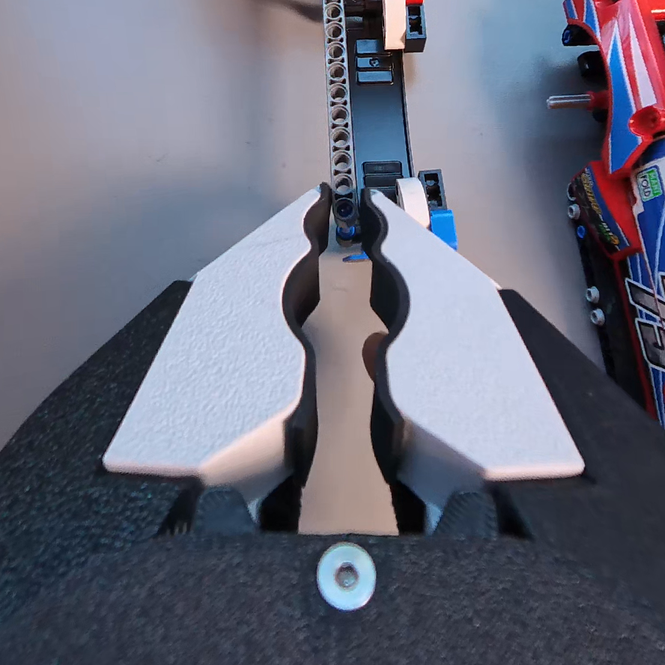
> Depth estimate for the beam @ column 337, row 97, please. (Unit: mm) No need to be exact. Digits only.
148
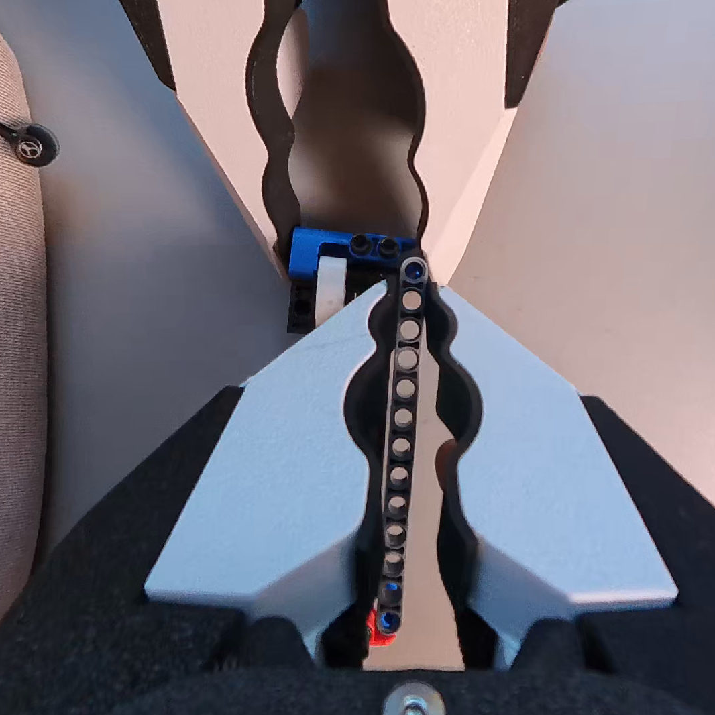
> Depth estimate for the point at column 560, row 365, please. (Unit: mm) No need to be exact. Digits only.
170
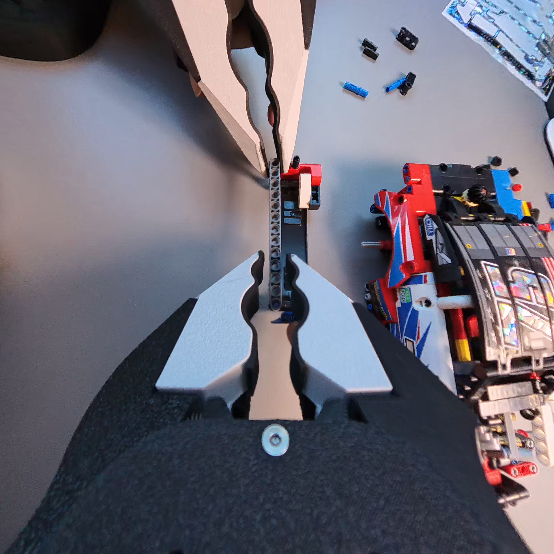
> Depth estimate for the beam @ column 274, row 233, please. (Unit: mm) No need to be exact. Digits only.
145
